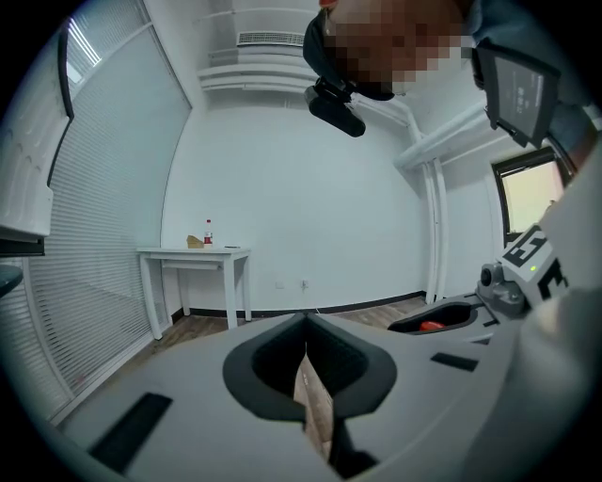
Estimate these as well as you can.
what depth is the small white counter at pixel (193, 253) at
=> The camera is 76.1 centimeters from the small white counter at pixel (193, 253).
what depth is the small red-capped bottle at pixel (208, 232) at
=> The camera is 97.4 centimeters from the small red-capped bottle at pixel (208, 232).
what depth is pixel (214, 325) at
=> The camera is 112.6 centimeters from pixel (214, 325).
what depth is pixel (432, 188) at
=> The camera is 146.7 centimeters from pixel (432, 188).
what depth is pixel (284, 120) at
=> The camera is 144.2 centimeters from pixel (284, 120).
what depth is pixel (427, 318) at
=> The camera is 11.8 centimeters from pixel (427, 318).
